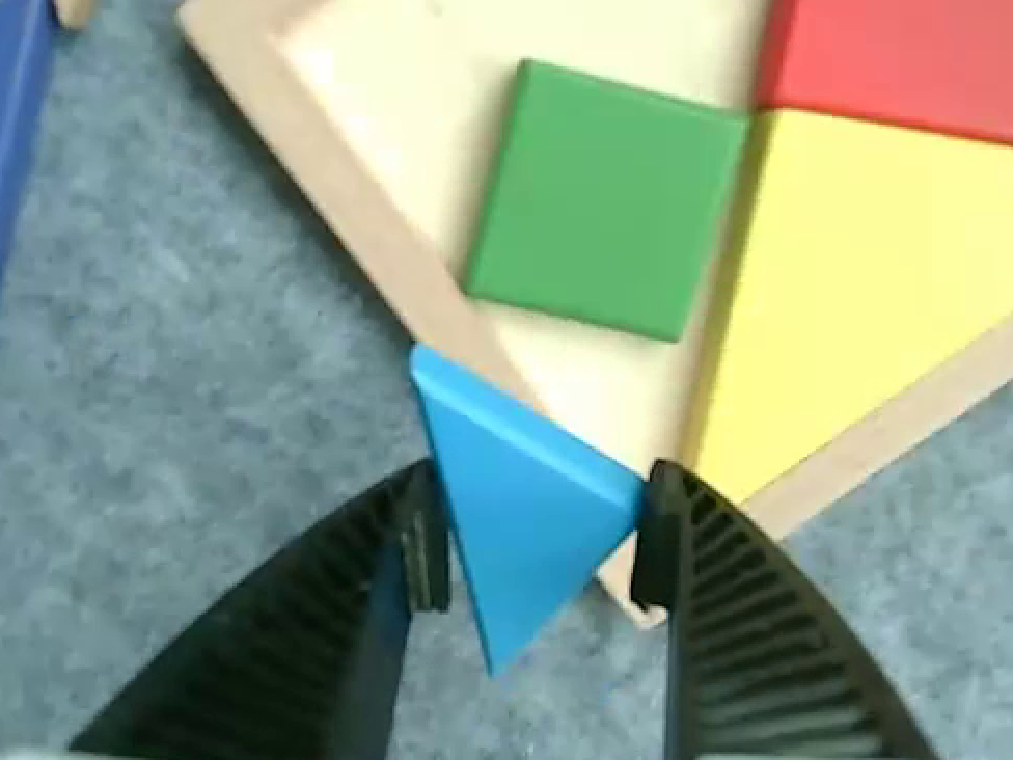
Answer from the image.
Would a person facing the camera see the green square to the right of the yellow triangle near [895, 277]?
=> yes
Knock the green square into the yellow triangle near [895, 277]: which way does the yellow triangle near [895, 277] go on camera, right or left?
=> right
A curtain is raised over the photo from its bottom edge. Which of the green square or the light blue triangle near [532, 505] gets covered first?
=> the light blue triangle
